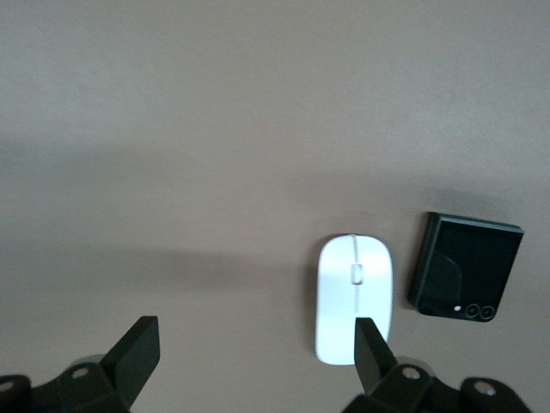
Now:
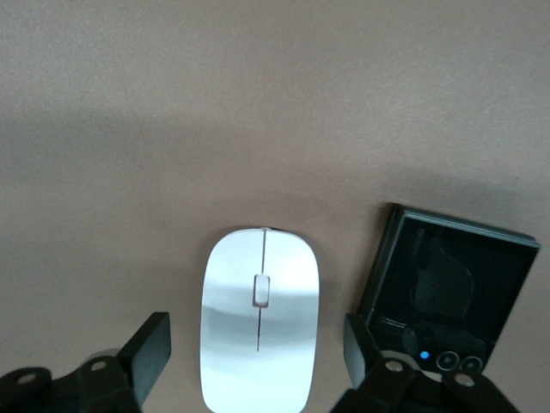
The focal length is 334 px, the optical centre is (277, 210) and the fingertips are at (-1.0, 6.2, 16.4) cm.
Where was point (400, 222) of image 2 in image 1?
[438, 223]
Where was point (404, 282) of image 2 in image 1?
[442, 262]
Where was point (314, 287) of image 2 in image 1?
[389, 269]
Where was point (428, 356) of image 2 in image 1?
[460, 309]
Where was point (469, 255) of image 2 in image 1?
[481, 241]
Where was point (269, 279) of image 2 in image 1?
[361, 266]
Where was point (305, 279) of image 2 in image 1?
[383, 264]
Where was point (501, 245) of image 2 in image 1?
[499, 233]
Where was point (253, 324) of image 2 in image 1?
[352, 296]
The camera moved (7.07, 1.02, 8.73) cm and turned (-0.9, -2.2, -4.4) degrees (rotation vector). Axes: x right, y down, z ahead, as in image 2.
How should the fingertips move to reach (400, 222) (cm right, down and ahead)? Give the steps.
In image 1: (438, 223)
Lens distortion: small
With the camera's turn undone = (438, 223) rotated by (0.9, 2.2, 4.4) degrees = (453, 231)
Shift in x = 453 - 400 = 53 px
Pixels from centre = 453 - 277 = 176 px
Depth = (focal length * move right - pixels from centre * move ahead) / shift = (334 * 7.07 - 176 * 8.73) / 53 = (2361.38 - 1536.48) / 53 = 824.9 / 53 = 15.6 cm
Right of the camera = (x - centre x) * depth / focal length = (400 - 277) * 15.6 / 334 = 5.7 cm
Down from the camera = (y - centre y) * depth / focal length = (222 - 210) * 15.6 / 334 = 0.6 cm
From the fingertips = (right, down, depth) - fingertips = (5.7, 0.6, 15.6) - (-1.0, 6.2, 16.4) = (6.7, -5.6, -0.8) cm
If I closed now, would that point be between the fingertips? no
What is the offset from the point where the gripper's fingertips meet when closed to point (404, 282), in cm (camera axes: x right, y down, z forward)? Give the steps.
In image 1: (442, 262)
Lens distortion: small
With the camera's turn undone = (442, 262) rotated by (0.9, 2.2, 4.4) degrees = (453, 271)
Shift in x = 453 - 404 = 49 px
Pixels from centre = 453 - 277 = 176 px
Depth = (focal length * move right - pixels from centre * move ahead) / shift = (334 * 7.07 - 176 * 8.73) / 49 = (2361.38 - 1536.48) / 49 = 824.9 / 49 = 16.8 cm
Right of the camera = (x - centre x) * depth / focal length = (404 - 277) * 16.8 / 334 = 6.4 cm
Down from the camera = (y - centre y) * depth / focal length = (282 - 210) * 16.8 / 334 = 3.6 cm
From the fingertips = (right, down, depth) - fingertips = (6.4, 3.6, 16.8) - (-1.0, 6.2, 16.4) = (7.4, -2.6, 0.4) cm
If I closed now, would that point be between the fingertips? no
